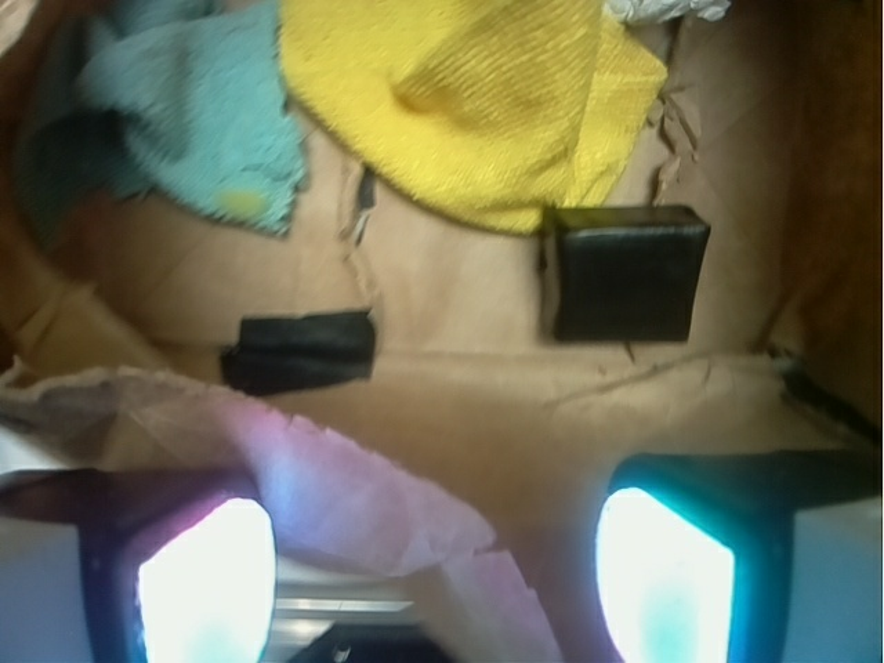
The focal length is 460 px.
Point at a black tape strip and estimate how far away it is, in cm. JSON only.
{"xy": [297, 350], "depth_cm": 15.5}
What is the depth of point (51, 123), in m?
0.118
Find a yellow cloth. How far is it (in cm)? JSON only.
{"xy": [470, 97], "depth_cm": 11.9}
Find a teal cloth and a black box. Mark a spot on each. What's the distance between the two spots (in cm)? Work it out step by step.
Teal cloth: at (195, 125), depth ≈ 13.6 cm
Black box: at (629, 271), depth ≈ 13.5 cm
Difference across the image ≈ 13.9 cm
Depth difference = 13.6 - 13.5 = 0.1 cm
Total distance = √(difference across the image² + depth difference²) = √(13.9² + 0.1²) = 13.9 cm
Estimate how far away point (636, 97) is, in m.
0.131
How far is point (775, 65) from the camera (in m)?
0.148
